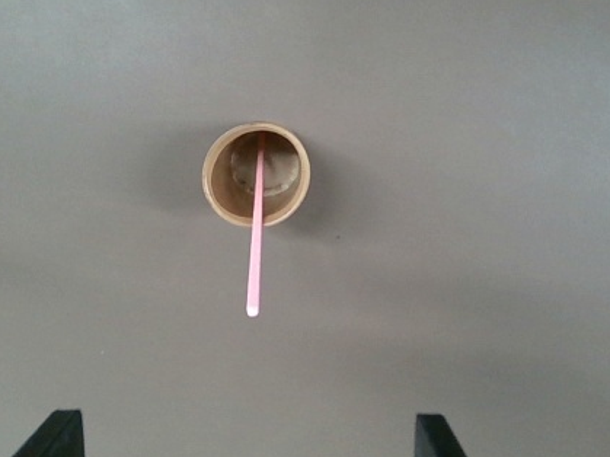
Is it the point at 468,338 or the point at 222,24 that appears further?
the point at 468,338

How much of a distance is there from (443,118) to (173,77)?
10.27 inches

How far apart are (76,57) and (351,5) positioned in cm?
26.5

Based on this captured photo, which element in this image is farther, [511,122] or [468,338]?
[468,338]

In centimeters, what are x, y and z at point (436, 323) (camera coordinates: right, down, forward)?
(13.4, 9.8, 58.4)

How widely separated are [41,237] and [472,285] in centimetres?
44.0

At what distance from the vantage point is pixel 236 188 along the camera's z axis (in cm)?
52.5

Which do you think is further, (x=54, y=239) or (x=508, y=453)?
(x=508, y=453)

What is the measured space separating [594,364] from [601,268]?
104 millimetres

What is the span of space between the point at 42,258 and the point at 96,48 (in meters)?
0.217

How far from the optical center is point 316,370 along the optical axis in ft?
1.947

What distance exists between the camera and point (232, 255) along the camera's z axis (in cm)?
56.8

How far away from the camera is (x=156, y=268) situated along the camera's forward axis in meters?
0.570

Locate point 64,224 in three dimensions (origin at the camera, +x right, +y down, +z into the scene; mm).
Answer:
(-242, -4, 560)

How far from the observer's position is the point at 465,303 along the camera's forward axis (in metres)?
0.580

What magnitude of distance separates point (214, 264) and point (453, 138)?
266 millimetres

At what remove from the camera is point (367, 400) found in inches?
23.66

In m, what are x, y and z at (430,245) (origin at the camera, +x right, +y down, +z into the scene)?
(0.125, 0.017, 0.568)

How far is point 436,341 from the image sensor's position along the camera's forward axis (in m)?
0.588

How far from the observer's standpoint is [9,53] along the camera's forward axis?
52.7cm

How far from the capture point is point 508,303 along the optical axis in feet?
1.904
